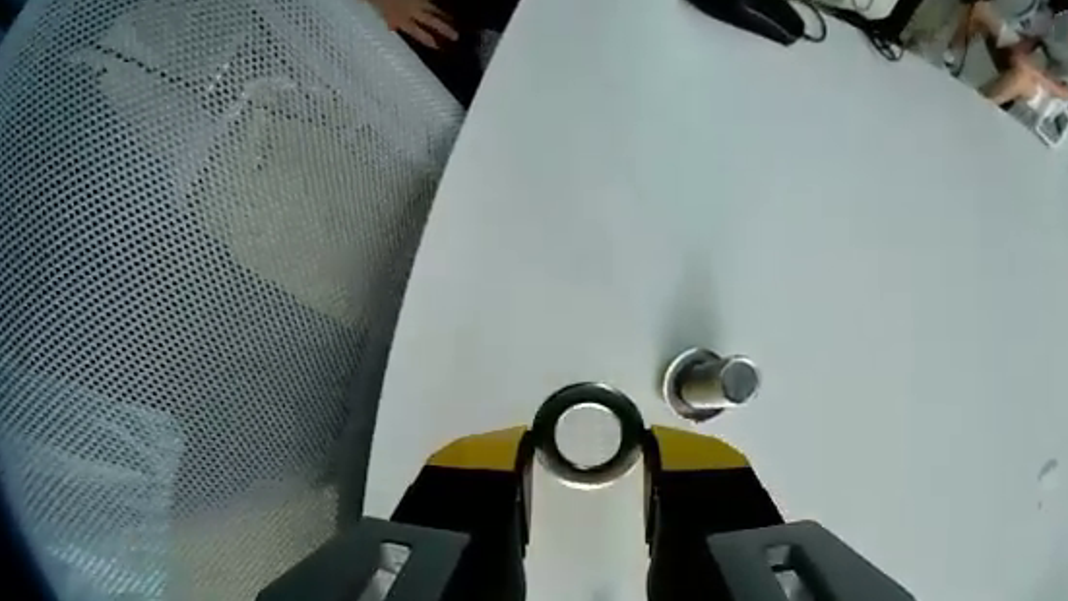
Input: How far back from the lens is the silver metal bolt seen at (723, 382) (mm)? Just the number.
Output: 133
